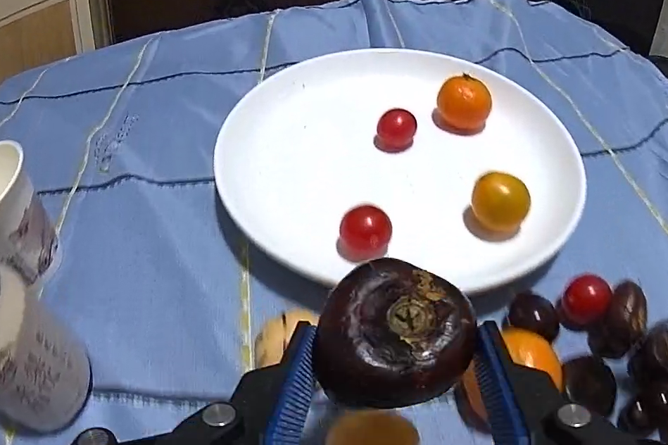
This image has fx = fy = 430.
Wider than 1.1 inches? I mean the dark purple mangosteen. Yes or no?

yes

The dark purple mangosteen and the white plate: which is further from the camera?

From the camera's viewpoint, the farther of the dark purple mangosteen and the white plate is the white plate.

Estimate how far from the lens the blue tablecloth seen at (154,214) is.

The scene depth at the blue tablecloth is 10.6 inches.

